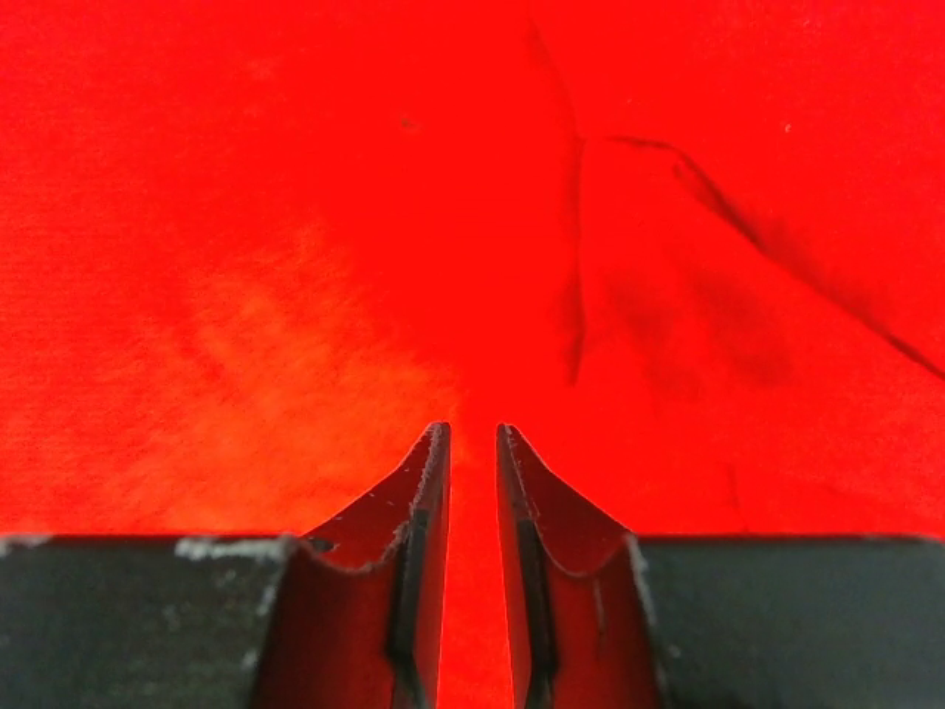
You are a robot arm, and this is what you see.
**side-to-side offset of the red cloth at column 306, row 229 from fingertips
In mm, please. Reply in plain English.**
Close to 42 millimetres left.

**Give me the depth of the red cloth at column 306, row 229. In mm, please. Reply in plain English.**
148 millimetres from the camera.

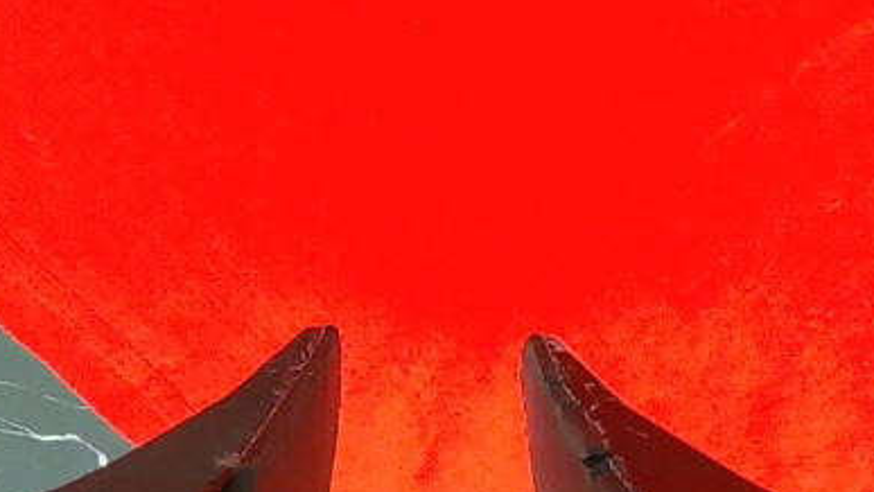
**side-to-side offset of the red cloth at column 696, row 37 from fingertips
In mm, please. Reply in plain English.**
Close to 40 millimetres right.

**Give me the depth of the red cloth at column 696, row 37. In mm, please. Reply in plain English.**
133 millimetres from the camera.

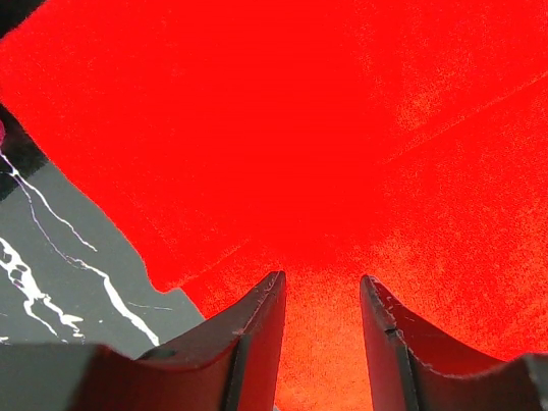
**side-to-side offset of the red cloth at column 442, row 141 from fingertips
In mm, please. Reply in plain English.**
Close to 45 millimetres right.

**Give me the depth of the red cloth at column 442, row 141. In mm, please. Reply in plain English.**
148 millimetres from the camera.

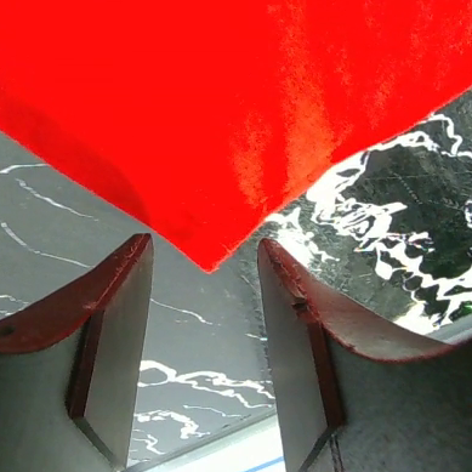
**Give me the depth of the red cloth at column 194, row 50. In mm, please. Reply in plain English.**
117 millimetres from the camera.

